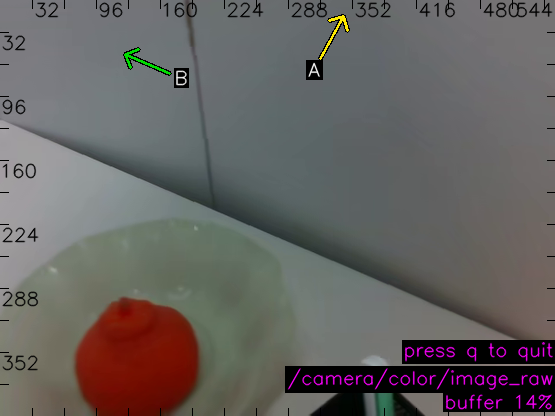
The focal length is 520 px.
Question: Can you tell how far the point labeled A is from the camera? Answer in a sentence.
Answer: By my estimate, the point labeled A is 37.4cm from the camera.

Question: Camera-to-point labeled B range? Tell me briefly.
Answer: The point labeled B is at a depth of 53.2cm.

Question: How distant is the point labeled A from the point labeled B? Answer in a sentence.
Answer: The actual distance between the point labeled B and the point labeled A is close to 25.7cm.

